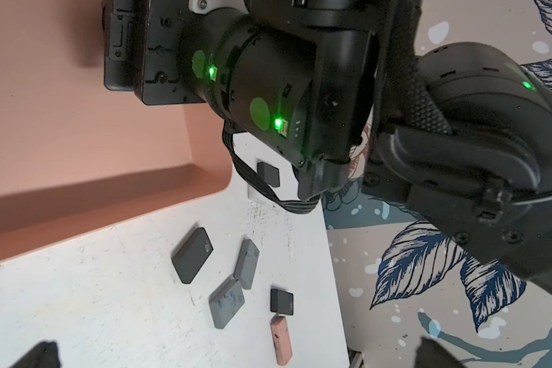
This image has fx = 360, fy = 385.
Split the photo with one vertical cut so the black eraser near x=191, y=255 and the pink speckled eraser near x=281, y=334 land in different parts: is the black eraser near x=191, y=255 in the left or right part?
1) left 2) right
1
If I put my fingers on the left side of the black eraser near x=191, y=255, from the camera's view, are they between the black eraser near x=191, y=255 and the pink speckled eraser near x=281, y=334?
1) no 2) yes
1
